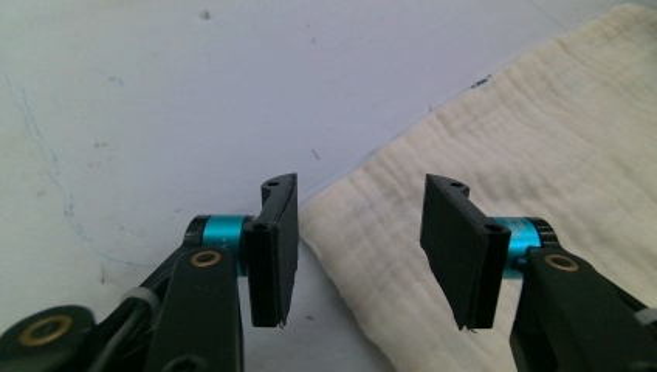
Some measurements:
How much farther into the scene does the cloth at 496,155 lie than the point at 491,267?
8.9cm
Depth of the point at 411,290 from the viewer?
12.5cm
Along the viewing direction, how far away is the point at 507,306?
11.8cm
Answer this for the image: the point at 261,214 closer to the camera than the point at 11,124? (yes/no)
yes
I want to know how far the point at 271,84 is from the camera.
16.2cm
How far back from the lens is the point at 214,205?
13.0cm
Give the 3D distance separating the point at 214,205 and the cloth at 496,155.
12.9cm
